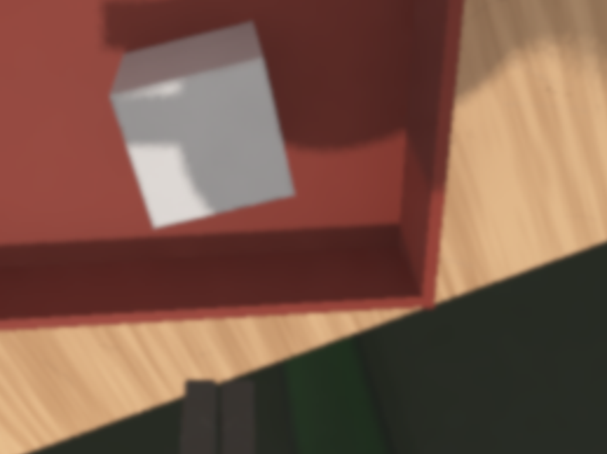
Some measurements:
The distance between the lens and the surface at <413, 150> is 8 inches.
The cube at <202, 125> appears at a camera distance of 6 inches.
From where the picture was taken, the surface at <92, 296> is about 8 inches away.
